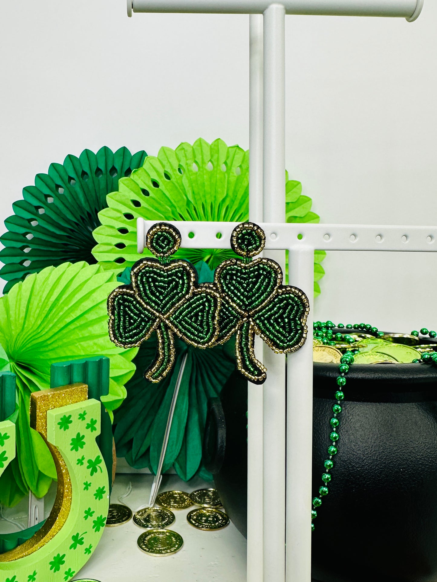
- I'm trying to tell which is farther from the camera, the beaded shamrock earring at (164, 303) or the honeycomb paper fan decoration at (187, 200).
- The honeycomb paper fan decoration.
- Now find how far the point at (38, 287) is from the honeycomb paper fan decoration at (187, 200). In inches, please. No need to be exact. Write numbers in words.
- Six inches.
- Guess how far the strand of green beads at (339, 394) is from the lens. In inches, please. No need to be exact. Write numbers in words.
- Fifteen inches.
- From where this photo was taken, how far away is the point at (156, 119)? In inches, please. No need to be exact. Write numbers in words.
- Twenty-four inches.
